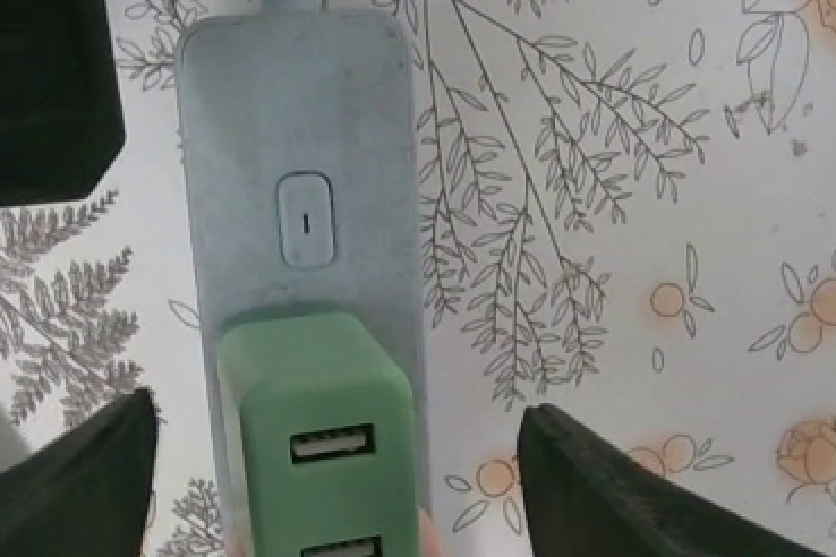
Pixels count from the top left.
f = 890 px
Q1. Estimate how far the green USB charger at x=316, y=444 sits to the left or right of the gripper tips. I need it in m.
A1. 0.003 m to the left.

